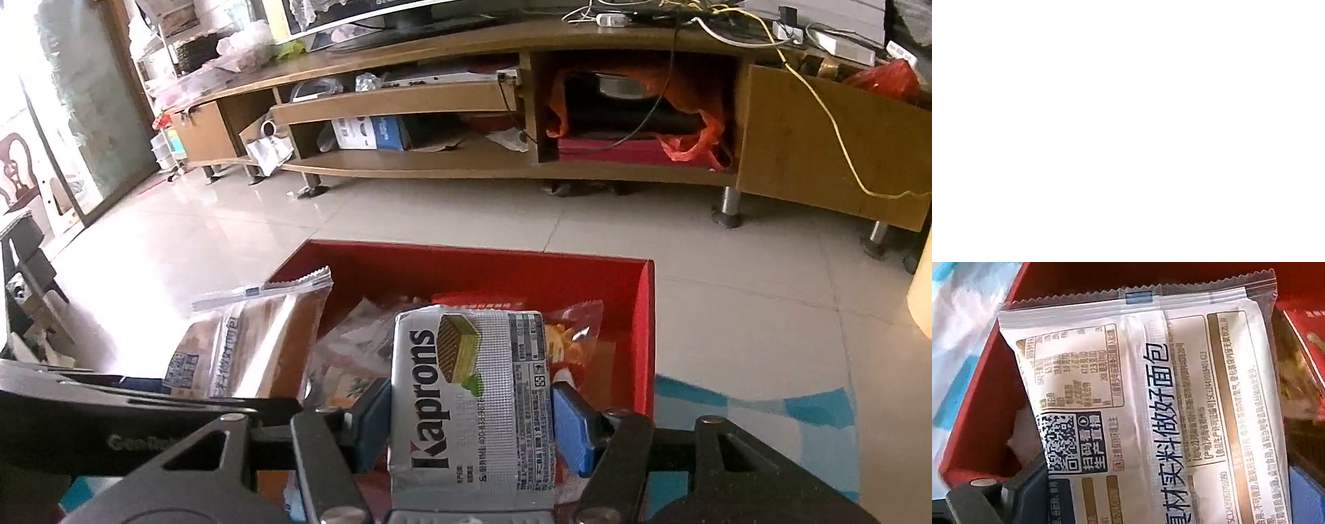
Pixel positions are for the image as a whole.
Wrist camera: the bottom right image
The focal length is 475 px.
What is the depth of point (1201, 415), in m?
0.142
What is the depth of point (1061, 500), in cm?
12.5
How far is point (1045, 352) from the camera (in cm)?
14.1
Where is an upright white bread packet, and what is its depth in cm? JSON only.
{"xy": [1152, 431], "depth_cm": 13.7}
